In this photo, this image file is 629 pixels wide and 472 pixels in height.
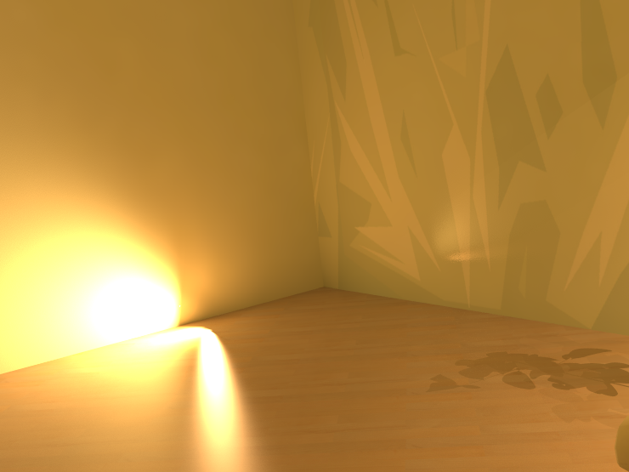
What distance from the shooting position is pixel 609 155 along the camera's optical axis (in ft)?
8.66

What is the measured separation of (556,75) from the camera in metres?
2.75

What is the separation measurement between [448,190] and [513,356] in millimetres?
906

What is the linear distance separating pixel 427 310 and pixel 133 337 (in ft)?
4.39

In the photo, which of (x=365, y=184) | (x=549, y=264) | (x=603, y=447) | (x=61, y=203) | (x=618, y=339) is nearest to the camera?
(x=603, y=447)

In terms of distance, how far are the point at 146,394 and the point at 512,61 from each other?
1.83 metres

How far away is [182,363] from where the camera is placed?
2.94 meters

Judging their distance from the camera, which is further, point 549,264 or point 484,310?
point 484,310

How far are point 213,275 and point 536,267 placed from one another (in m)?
1.53

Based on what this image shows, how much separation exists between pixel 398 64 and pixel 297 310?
123 centimetres

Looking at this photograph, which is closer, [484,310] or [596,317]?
[596,317]

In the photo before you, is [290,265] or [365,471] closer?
[365,471]

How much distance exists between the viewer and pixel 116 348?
129 inches

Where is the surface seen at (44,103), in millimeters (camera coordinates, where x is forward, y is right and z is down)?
(3135, -1113, -546)

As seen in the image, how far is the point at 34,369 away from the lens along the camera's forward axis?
3.08m

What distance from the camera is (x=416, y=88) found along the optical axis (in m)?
3.30

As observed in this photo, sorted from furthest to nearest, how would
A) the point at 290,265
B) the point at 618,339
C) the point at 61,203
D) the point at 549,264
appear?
the point at 290,265 > the point at 61,203 > the point at 549,264 > the point at 618,339

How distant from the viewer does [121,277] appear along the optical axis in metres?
3.37

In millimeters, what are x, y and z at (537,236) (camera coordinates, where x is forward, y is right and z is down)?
(2932, 867, 4)

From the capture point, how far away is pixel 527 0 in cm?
280

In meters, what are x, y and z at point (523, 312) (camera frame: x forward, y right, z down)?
(3.05, 0.85, 0.31)

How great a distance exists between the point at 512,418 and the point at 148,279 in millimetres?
1927

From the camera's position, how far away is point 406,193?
346 cm
